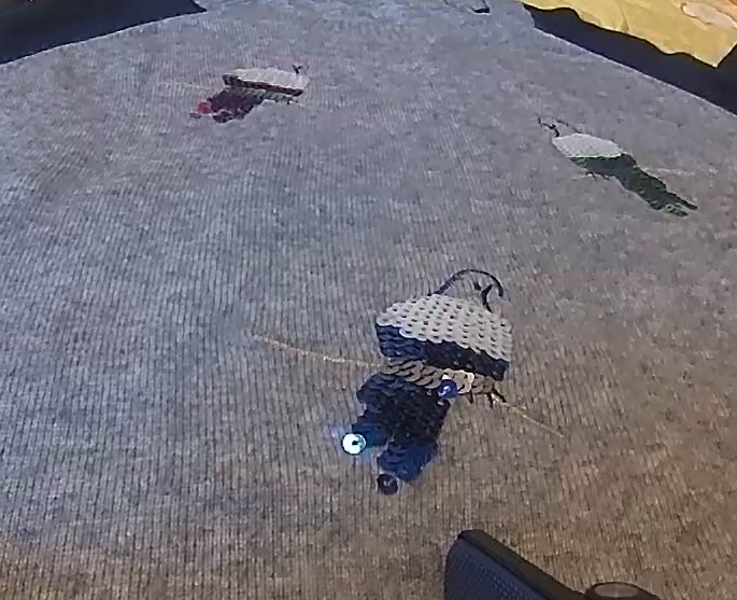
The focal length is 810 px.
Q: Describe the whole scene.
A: A grey ribbed knit fabric, likely a sweater, fills most of the view. It is decorated with sequin designs in blue, red and green, each with a pale section and thin stitched lines. Dark areas and some yellow material show at the top corners, and a dark part, probably of the gripper, pokes in at the bottom.
Q: Work out how far pixel column 700, row 268 is from the camera's viewpoint. In metres, please. Tell me briefly.
A: Around 0.247m.
Q: What's the depth to the small grey knit sweater at column 157, row 281 (metres)? Tell me briefly.
A: Roughly 0.198m.
Q: What is the true 3D distance from the small grey knit sweater at column 157, row 281 to pixel column 422, row 525 (metres)? Tell me briefly.
A: Roughly 0.092m in a straight line.
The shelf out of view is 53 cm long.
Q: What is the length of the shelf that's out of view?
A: 53 cm
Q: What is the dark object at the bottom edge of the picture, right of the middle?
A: Probably part of the gripper
Q: What distance separates pixel column 735, row 103 from the camera (metres)? Answer in a sentence.
A: The camera is 0.392m from pixel column 735, row 103.
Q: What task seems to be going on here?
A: Probably handling or folding a garment
